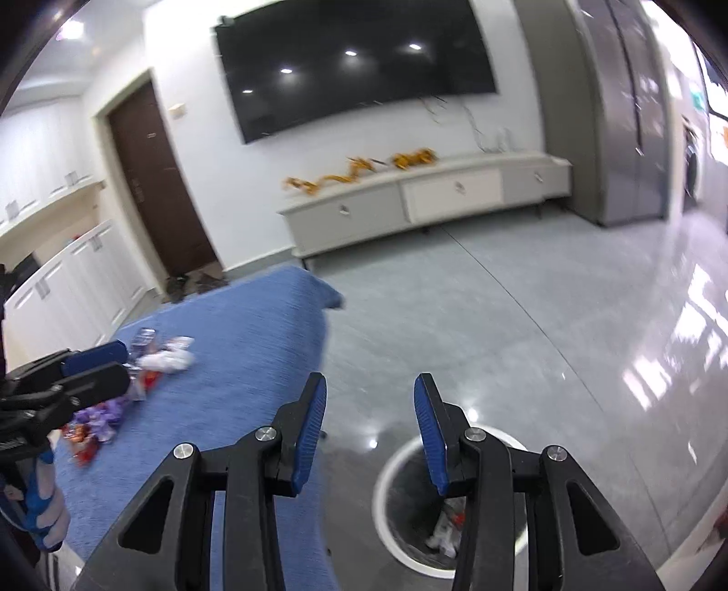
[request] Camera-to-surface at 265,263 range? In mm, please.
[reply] 1759
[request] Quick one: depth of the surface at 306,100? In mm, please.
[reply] 1166
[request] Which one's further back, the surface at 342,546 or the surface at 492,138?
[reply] surface at 492,138
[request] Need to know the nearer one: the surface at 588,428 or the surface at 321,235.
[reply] surface at 588,428
